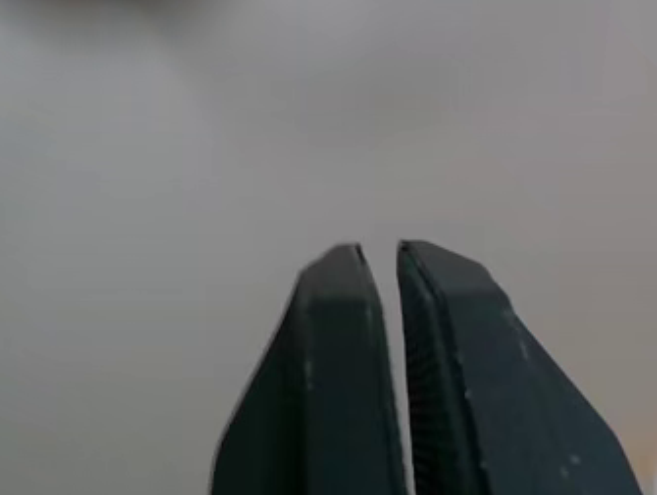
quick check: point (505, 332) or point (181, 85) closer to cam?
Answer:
point (505, 332)
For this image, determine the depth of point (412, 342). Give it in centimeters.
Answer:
approximately 8.4 centimetres
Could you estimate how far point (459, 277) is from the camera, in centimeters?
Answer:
approximately 8.3 centimetres
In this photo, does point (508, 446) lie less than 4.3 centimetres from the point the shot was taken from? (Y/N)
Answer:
N
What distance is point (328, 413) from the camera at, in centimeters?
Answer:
approximately 6.6 centimetres
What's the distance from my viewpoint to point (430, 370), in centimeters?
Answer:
approximately 7.5 centimetres
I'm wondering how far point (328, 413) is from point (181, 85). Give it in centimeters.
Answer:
approximately 15.9 centimetres
